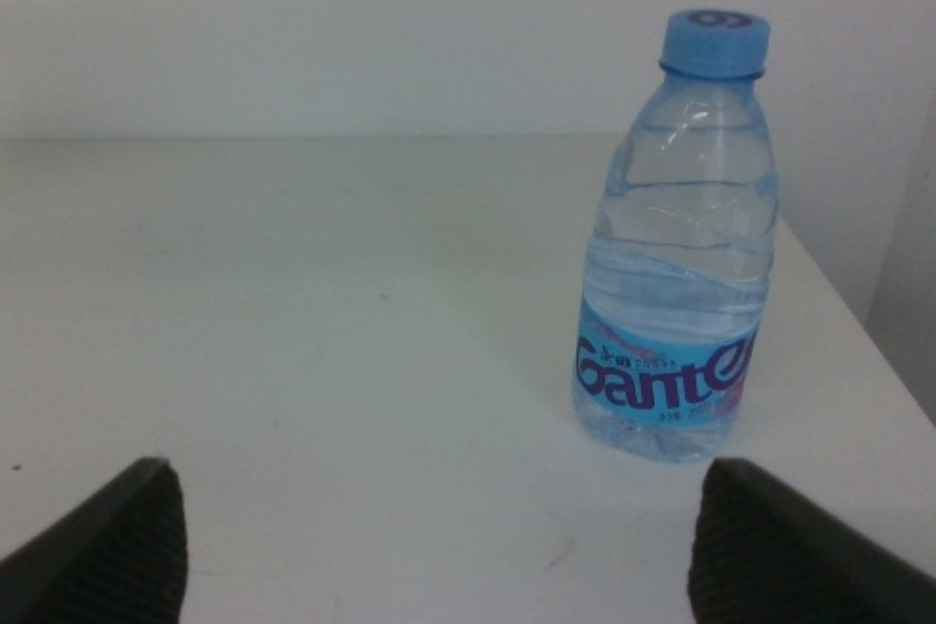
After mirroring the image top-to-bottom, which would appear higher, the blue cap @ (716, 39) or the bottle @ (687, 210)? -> the bottle
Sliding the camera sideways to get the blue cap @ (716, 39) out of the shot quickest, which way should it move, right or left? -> left
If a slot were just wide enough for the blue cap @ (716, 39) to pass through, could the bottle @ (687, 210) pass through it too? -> no
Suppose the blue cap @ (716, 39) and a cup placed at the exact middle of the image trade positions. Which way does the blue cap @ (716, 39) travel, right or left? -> left
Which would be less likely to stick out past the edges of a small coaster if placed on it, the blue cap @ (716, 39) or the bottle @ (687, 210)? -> the blue cap
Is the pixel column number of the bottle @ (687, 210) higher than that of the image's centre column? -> yes
